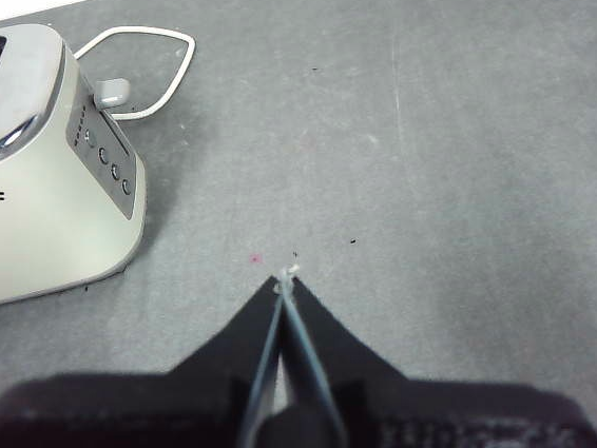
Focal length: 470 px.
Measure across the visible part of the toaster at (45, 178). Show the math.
True span ≈ 22.2 cm
Edge pixels: (45, 26), (45, 292)
Span in pixels = 292 - 26 = 266 px
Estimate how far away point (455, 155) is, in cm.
45.6
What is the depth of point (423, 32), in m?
0.57
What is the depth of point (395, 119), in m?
0.50
